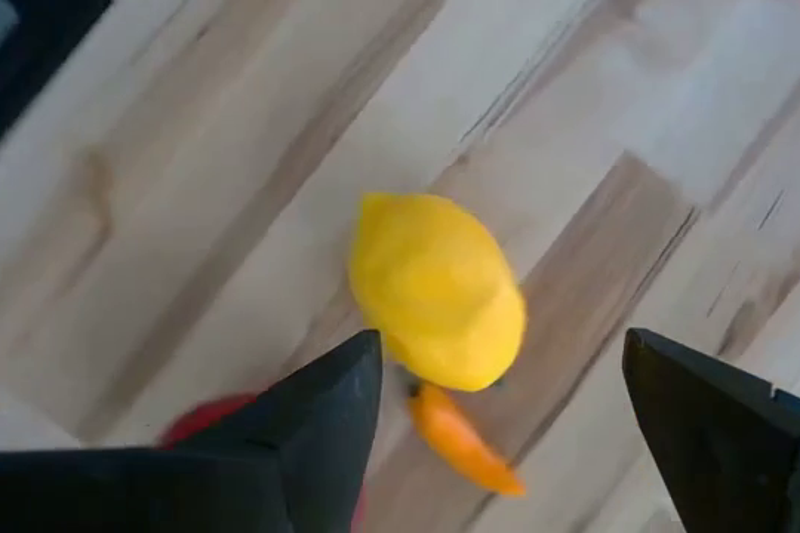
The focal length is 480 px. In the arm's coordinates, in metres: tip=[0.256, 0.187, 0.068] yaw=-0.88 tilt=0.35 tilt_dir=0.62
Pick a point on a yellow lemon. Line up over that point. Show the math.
Yellow lemon: at (434, 289)
Going straight down, the gripper lands at: (499, 330)
Gap right in the image ≈ -0.019 m
Gap up in the image ≈ 0.012 m
Image right, in the arm's axes = (cos(yaw), sin(yaw)) = (cos(-0.88), sin(-0.88)) = (0.637, -0.771)
Image up, in the arm's axes = (-sin(yaw), cos(yaw)) = (0.771, 0.637)
Move = gap right * image right + gap up * image up = -0.019 * (0.637, -0.771) + 0.012 * (0.771, 0.637) = (-0.003, 0.022) m
Target = tip + move = (0.256, 0.187) + (-0.003, 0.022) = (0.253, 0.209) m
Distance to move = sqrt((-0.003)^2 + 0.022^2) = 0.022 m
Lined up before moving (within 0.02 m)? 0.022 >= 0.02, so no
